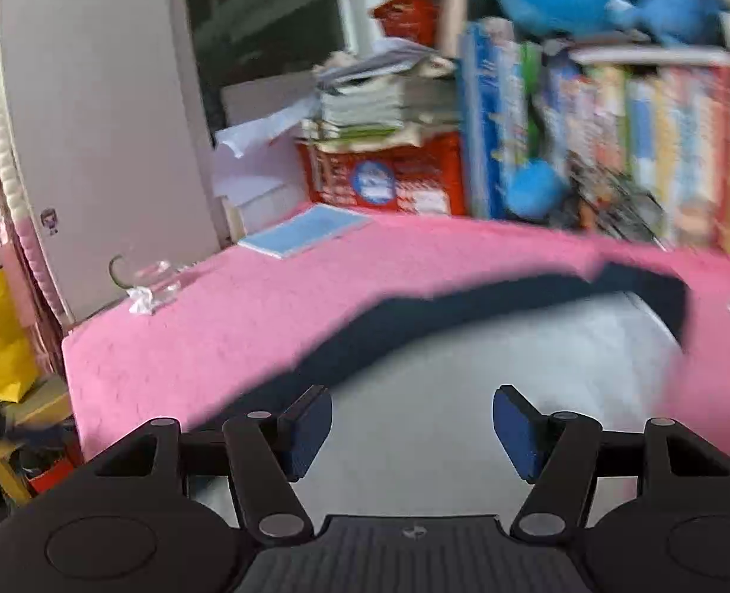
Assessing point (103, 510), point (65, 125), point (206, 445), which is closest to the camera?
point (103, 510)

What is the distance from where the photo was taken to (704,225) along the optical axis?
0.388 metres

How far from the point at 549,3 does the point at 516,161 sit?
0.216 m

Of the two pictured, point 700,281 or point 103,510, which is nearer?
point 103,510

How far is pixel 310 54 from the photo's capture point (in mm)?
819

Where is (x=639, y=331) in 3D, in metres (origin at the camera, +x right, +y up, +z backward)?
(0.158, -0.021, -0.224)

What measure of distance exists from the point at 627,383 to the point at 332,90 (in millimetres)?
649

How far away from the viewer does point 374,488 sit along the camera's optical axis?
0.207 metres

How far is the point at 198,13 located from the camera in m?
0.639

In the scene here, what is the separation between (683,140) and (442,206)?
350 millimetres

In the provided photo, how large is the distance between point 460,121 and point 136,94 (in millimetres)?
504

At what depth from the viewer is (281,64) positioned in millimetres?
783

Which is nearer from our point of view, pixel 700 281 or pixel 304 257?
pixel 700 281

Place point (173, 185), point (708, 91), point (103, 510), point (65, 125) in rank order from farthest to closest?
1. point (173, 185)
2. point (65, 125)
3. point (708, 91)
4. point (103, 510)

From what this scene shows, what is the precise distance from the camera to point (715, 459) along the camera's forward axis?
6.1cm

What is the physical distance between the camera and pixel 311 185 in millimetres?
843

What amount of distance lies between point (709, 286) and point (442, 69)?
1.427ft

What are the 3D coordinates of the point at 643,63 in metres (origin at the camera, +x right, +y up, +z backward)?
(0.313, 0.272, -0.388)

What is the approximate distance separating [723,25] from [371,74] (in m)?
0.489

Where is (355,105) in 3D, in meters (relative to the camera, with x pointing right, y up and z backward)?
(-0.019, 0.286, -0.629)

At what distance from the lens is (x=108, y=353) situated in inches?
18.82

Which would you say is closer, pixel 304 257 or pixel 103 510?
pixel 103 510

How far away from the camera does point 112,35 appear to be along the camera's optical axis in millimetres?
527
